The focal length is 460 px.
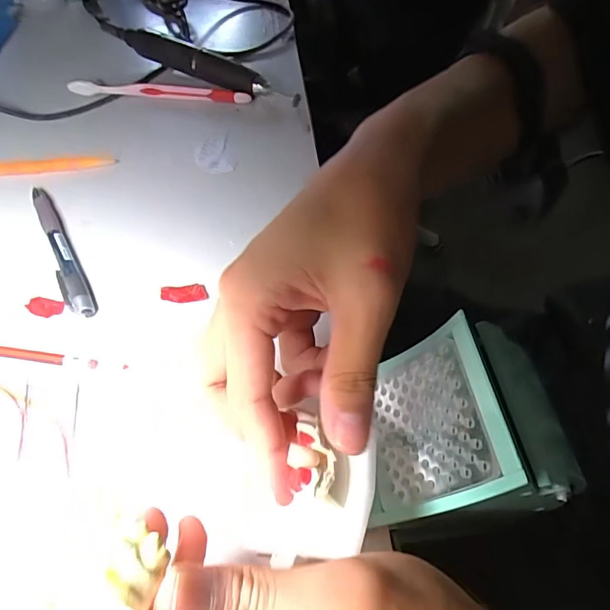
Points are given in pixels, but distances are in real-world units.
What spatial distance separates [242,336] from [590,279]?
47.0 cm

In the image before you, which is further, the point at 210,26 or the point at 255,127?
the point at 210,26

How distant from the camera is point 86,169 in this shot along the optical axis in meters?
0.372

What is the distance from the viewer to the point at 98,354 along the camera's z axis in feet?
0.894

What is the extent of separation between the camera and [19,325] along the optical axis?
0.937ft

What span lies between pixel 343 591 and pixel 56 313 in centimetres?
24.6

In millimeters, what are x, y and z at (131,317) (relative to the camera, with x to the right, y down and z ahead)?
(-109, 8, 287)

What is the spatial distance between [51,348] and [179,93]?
267 millimetres

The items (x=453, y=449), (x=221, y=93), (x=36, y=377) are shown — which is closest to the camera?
(x=453, y=449)

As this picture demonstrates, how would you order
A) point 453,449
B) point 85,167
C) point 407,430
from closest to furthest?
point 453,449 → point 407,430 → point 85,167

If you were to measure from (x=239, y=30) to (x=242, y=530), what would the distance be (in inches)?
20.07

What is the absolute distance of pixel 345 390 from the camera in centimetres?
17.3

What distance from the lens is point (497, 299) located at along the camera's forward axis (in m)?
0.566

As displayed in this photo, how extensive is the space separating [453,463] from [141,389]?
0.570 feet

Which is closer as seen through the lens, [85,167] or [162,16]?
[85,167]

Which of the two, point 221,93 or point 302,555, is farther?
point 221,93

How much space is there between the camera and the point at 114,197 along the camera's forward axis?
0.369 metres

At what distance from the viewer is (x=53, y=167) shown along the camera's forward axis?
36.7cm

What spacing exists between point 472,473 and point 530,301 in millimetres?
434

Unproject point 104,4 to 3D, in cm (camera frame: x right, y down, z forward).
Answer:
(-25.8, -38.6, 58.6)

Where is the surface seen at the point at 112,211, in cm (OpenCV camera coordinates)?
(-15.4, -7.4, 36.4)

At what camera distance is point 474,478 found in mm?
182

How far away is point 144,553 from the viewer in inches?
4.89
